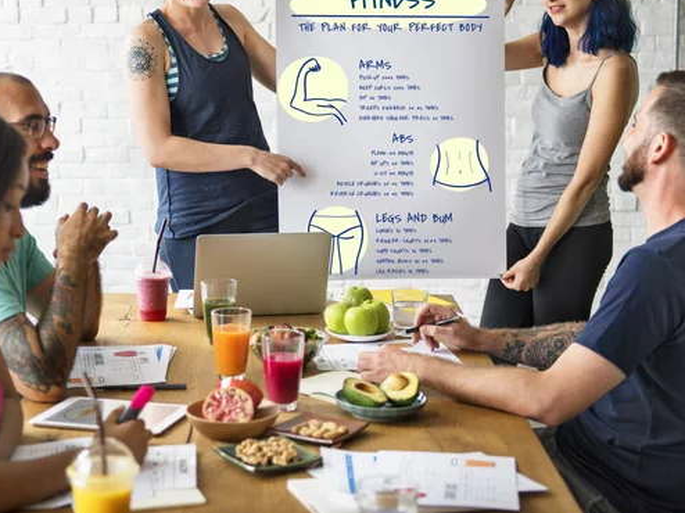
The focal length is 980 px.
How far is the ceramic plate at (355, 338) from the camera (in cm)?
218.0
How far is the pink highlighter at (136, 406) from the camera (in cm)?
142.4
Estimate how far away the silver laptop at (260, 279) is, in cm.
233.8
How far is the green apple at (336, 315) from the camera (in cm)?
221.1
